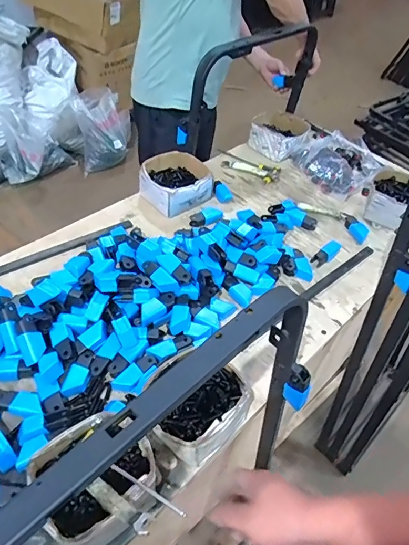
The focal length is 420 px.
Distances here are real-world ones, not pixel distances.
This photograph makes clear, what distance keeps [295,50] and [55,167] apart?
1554mm

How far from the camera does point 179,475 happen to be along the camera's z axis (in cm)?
63.9

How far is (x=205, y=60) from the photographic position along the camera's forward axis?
1069 millimetres

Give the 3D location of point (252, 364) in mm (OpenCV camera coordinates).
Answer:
(88, 170, 780)

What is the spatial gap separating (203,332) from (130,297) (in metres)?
0.154

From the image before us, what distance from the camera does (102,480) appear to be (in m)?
0.560

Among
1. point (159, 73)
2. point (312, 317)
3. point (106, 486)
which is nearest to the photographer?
point (106, 486)

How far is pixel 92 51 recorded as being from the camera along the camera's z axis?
8.450 feet

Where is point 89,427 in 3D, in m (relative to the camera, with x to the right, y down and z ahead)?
(-0.169, 0.227, 0.617)

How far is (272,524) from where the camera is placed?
1.505ft

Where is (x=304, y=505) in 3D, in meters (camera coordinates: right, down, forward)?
(0.109, 0.255, 0.459)

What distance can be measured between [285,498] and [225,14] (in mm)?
1314

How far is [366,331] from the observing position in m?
1.042

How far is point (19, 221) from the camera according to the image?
2.139 meters

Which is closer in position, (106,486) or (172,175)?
(106,486)

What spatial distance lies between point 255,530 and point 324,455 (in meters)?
1.041

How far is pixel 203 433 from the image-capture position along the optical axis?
613mm

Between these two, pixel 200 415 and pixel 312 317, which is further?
pixel 312 317

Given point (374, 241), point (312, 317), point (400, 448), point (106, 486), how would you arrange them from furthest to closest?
point (400, 448) → point (374, 241) → point (312, 317) → point (106, 486)

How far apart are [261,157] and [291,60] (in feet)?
1.476

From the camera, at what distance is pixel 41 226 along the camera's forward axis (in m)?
2.162

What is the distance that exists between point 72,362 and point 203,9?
1.082 meters

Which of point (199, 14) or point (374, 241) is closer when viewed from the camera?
point (374, 241)
